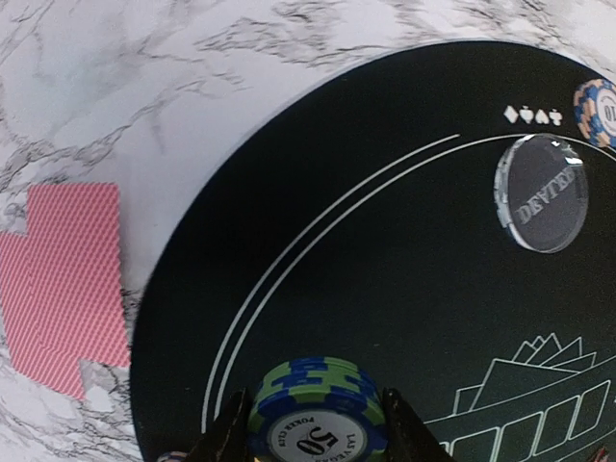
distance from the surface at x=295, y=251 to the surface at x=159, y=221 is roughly 2.6 inches
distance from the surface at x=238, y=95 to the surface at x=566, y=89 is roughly 7.1 inches
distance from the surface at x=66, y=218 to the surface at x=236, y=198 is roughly 3.3 inches
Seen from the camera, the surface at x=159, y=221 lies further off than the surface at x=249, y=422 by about 2.5 inches.
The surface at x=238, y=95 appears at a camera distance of 5.3 inches.
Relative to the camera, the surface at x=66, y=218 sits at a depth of 4.8 inches.
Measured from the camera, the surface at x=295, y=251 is 5.6 inches away.
